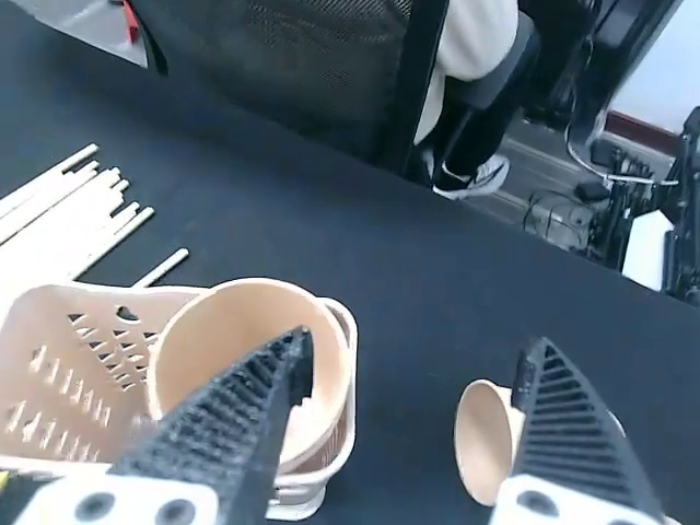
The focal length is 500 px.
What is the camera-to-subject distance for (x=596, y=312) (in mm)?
422

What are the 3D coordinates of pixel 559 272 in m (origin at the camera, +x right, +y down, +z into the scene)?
(0.190, 0.015, 0.439)

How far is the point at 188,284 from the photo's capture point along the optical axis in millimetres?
399

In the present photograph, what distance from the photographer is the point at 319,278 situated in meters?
0.414

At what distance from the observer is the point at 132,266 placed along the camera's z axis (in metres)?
0.403

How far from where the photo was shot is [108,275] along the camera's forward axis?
0.397 m

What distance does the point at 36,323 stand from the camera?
0.755 ft

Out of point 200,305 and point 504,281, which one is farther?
point 504,281

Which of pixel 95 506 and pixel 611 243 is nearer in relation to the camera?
pixel 95 506

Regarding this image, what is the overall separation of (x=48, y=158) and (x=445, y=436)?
41.5 cm

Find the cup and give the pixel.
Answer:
(235,351)

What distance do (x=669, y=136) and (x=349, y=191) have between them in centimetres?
158.7

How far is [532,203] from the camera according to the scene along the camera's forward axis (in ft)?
4.915

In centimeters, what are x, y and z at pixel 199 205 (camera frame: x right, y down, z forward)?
(-12.8, -4.5, 44.1)

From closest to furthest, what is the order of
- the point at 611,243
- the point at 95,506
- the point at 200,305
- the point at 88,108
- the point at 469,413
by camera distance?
1. the point at 95,506
2. the point at 200,305
3. the point at 469,413
4. the point at 88,108
5. the point at 611,243

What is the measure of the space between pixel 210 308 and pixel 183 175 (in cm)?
28.1

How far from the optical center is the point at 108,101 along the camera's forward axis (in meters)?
0.495

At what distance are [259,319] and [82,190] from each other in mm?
303
